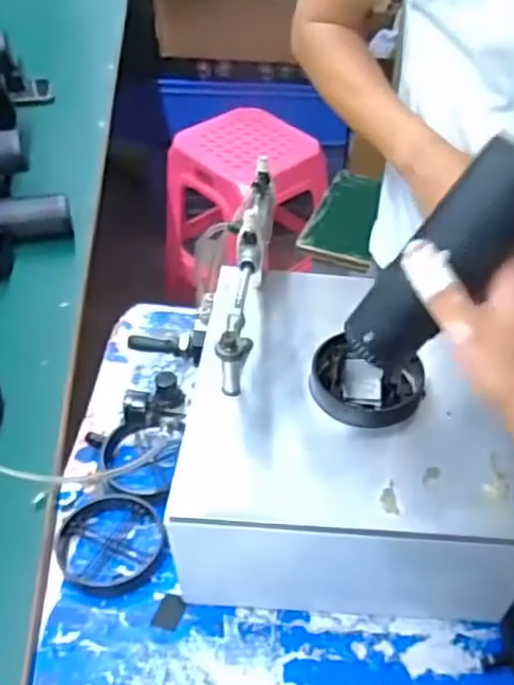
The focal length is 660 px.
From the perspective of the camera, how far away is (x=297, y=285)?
0.681 meters

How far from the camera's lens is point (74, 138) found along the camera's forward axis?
47.63 inches

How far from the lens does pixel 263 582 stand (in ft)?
2.001

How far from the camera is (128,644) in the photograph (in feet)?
1.915

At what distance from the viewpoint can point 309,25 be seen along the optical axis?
0.781m

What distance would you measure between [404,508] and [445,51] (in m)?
0.513

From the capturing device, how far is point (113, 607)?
61.0cm

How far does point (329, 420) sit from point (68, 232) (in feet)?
1.903

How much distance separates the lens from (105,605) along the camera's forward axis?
2.006 feet

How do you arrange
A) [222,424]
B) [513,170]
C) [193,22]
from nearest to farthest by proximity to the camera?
[513,170] < [222,424] < [193,22]

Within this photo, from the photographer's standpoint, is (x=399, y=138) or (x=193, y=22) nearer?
(x=399, y=138)

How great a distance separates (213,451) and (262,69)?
1.657 m

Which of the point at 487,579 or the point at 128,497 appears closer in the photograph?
the point at 487,579

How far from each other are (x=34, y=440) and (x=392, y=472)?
40.5 centimetres

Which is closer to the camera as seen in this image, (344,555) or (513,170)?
(513,170)

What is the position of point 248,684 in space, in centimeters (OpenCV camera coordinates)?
(-0.9, 29.9, 55.2)

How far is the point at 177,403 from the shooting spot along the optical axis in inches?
24.57

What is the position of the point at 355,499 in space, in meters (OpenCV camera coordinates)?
(0.079, 0.126, 0.515)

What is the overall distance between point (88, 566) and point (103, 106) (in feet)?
2.923

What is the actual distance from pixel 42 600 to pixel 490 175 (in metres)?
0.521

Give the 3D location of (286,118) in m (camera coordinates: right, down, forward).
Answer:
(0.091, -0.627, 1.992)

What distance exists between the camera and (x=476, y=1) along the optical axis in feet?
2.111

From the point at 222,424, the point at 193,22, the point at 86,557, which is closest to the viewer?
the point at 222,424
